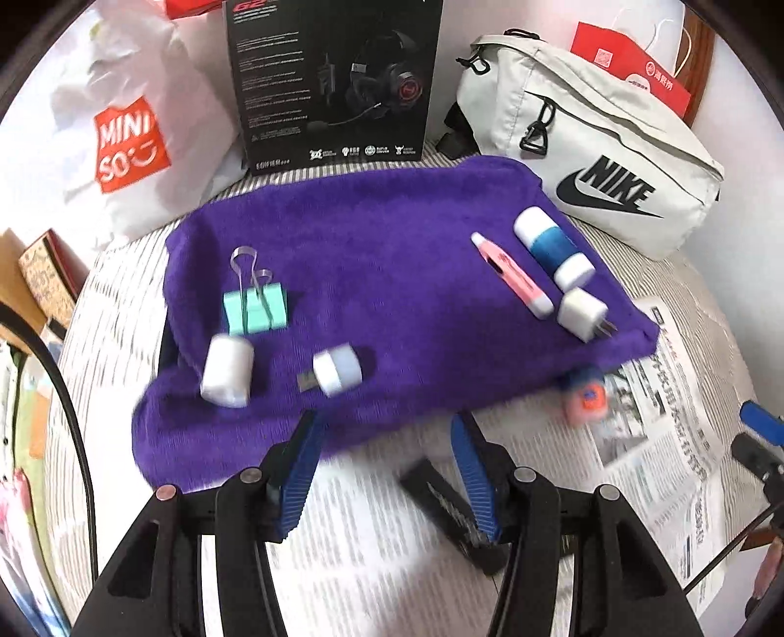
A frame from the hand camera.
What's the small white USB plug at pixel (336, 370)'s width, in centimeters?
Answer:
2.5 centimeters.
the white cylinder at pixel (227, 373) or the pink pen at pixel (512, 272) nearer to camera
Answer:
The white cylinder.
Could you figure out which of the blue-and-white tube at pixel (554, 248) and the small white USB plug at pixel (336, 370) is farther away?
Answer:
The blue-and-white tube.
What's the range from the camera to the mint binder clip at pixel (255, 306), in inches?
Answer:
7.2 inches.
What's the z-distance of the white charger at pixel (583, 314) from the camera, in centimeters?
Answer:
17.7 centimeters.
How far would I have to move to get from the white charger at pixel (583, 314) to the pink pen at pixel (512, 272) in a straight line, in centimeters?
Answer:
6.3 centimeters.
